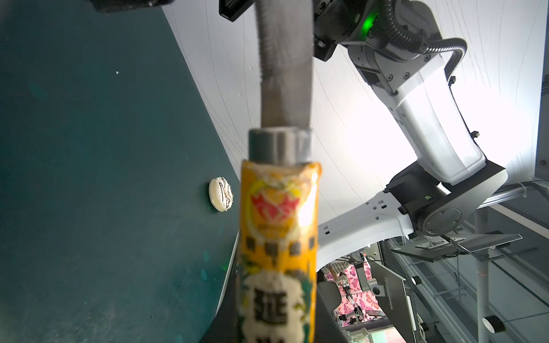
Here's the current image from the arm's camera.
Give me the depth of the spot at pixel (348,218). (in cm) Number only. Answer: 35.5
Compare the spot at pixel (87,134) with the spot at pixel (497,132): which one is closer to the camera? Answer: spot at pixel (87,134)
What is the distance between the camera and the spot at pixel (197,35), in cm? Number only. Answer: 50.9
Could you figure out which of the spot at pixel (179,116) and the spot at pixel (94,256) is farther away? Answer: spot at pixel (179,116)
